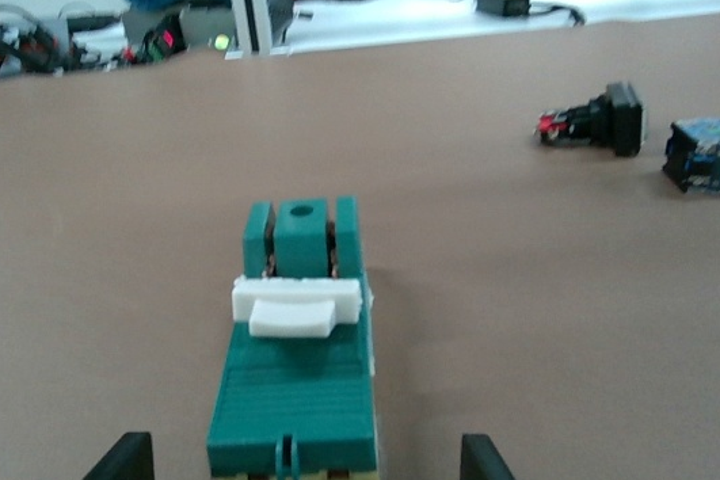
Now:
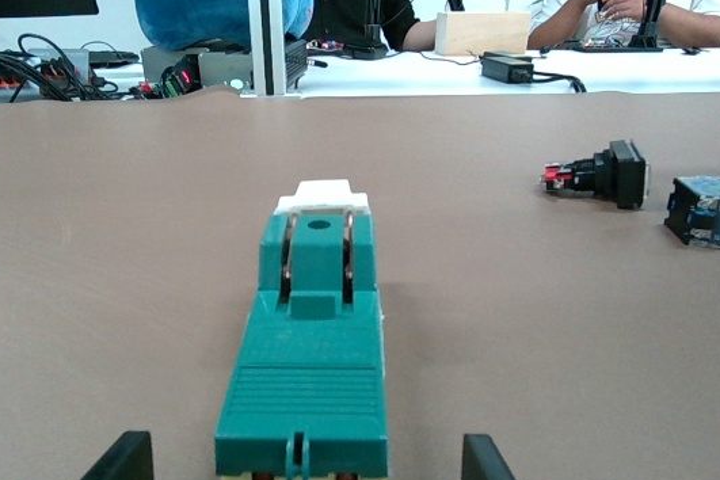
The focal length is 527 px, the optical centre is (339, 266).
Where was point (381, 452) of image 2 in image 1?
[369, 448]
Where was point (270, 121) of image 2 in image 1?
[257, 82]
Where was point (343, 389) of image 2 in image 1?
[330, 386]
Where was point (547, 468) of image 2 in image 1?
[536, 444]
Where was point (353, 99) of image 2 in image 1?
[342, 51]
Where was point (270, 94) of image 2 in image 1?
[256, 52]
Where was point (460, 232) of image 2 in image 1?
[452, 195]
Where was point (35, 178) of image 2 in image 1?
[24, 165]
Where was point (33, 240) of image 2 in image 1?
[26, 234]
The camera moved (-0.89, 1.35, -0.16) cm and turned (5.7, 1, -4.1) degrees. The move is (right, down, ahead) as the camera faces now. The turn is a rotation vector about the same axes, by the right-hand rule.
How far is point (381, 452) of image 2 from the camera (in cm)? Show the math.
In image 1: (369, 448)
Lens distortion: small
Corrected for the turn = (369, 448) rotated by (-5.7, -1, 4.1) degrees = (345, 510)
Disparity in y = 510 − 452 = 58 px
Pixels from centre = 510 − 266 = 244 px
Depth = (focal length × move down − pixels from centre × move ahead) / disparity = (527 × 1.35 − 244 × (-0.16)) / 58 = (711.45 − (-39.04)) / 58 = 750.49 / 58 = 12.9 cm
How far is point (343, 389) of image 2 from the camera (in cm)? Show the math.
In image 1: (330, 386)
Lens distortion: small
Corrected for the turn = (330, 386) rotated by (-5.7, -1, 4.1) degrees = (310, 441)
Disparity in y = 441 − 389 = 52 px
Pixels from centre = 441 − 266 = 175 px
Depth = (focal length × move down − pixels from centre × move ahead) / disparity = (527 × 1.35 − 175 × (-0.16)) / 52 = (711.45 − (-28)) / 52 = 739.45 / 52 = 14.2 cm
